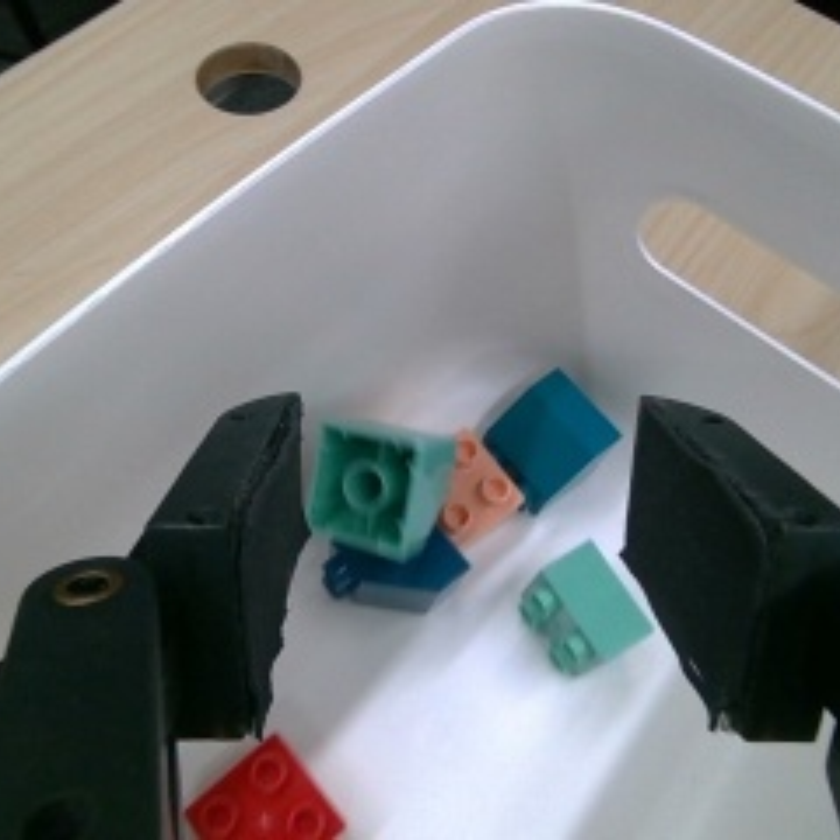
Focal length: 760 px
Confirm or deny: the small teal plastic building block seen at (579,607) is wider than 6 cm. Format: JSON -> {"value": false}
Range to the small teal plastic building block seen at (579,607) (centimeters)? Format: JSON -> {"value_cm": 21.9}
